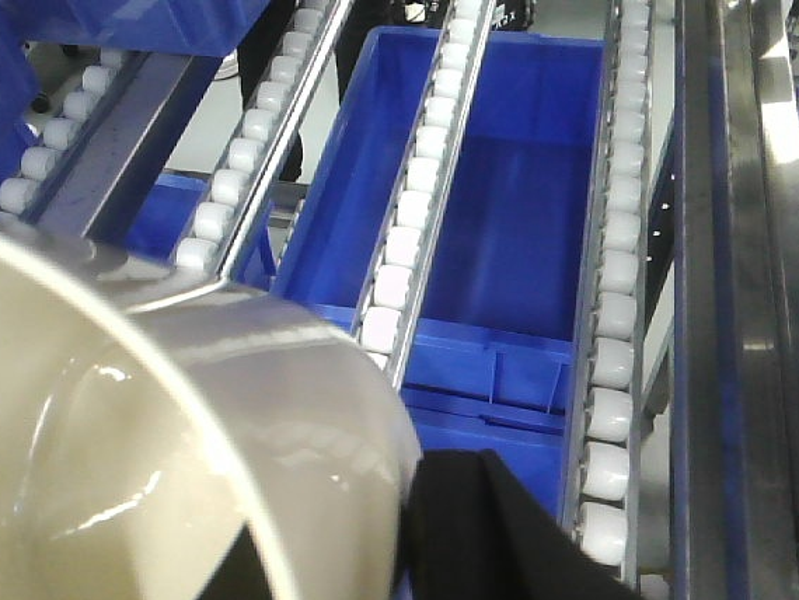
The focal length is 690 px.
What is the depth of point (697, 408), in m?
0.404
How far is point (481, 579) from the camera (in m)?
0.084
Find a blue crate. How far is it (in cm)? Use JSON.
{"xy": [175, 27], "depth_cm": 49.5}
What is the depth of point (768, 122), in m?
0.519
